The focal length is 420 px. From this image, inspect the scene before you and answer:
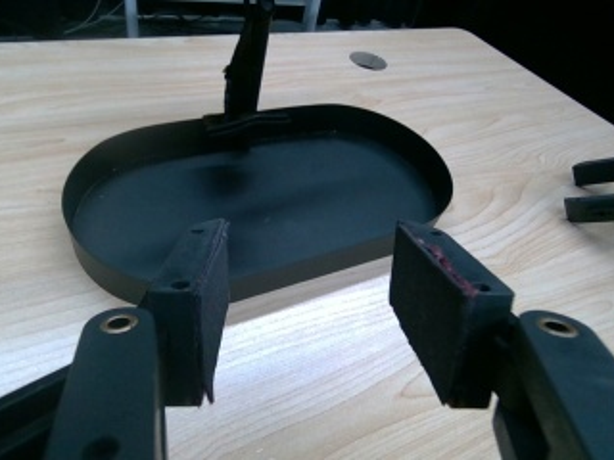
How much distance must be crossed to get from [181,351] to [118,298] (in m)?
0.20

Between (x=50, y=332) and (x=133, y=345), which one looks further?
(x=50, y=332)

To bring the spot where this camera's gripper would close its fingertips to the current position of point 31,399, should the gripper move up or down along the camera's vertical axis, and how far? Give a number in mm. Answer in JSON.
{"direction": "down", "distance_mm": 17}

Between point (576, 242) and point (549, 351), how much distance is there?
0.37 metres

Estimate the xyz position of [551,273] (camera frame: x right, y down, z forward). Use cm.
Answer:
(19.2, 3.4, 34.4)

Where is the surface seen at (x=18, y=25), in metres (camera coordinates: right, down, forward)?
(-1.028, -0.729, 1.389)

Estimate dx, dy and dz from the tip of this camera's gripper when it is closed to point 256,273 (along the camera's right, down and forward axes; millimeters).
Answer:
(-30, 18, 131)

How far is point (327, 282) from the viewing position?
28.9 cm

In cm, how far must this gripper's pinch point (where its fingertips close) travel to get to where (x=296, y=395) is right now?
14.4

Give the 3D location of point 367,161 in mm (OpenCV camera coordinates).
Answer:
(55, -63, 390)

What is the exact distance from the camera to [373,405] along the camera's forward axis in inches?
9.35

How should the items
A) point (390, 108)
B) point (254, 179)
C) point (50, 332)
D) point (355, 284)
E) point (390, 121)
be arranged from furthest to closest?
point (390, 108), point (390, 121), point (254, 179), point (355, 284), point (50, 332)

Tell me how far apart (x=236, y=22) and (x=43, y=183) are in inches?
79.57

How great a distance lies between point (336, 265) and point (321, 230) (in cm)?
3.9

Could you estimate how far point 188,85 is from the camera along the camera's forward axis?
0.42 meters

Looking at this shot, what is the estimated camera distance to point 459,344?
7.6cm

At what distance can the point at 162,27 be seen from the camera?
1.84m

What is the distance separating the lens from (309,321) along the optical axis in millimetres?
265

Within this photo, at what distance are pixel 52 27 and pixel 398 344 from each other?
5.320 ft

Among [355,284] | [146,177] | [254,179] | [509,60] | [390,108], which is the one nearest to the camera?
[355,284]

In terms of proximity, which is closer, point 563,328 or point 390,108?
point 563,328

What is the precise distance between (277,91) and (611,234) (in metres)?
0.34

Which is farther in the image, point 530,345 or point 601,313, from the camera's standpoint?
point 601,313

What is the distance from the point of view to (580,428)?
0.05 metres

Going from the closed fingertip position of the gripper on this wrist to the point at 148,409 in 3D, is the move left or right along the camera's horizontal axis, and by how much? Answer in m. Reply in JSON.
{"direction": "left", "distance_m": 0.019}

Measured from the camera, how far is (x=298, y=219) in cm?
31.9

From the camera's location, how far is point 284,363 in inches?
9.52
